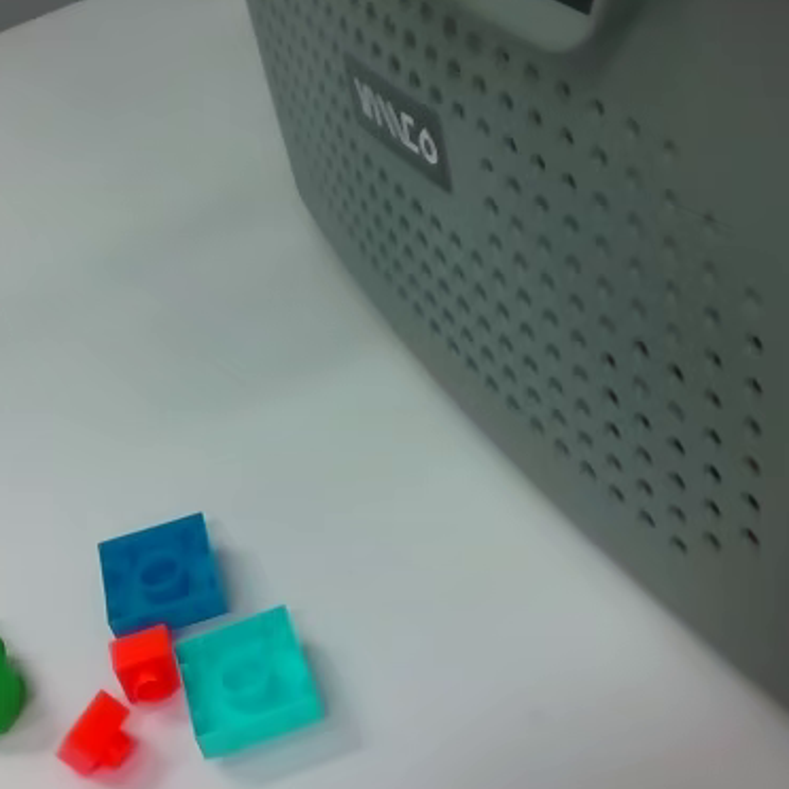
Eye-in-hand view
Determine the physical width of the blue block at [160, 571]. Something like 3.1 centimeters.
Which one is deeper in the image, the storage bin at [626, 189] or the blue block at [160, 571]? The blue block is deeper.
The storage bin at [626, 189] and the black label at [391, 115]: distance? They're about 9.9 centimeters apart.
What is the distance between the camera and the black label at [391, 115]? I'd estimate 32.8 centimeters.
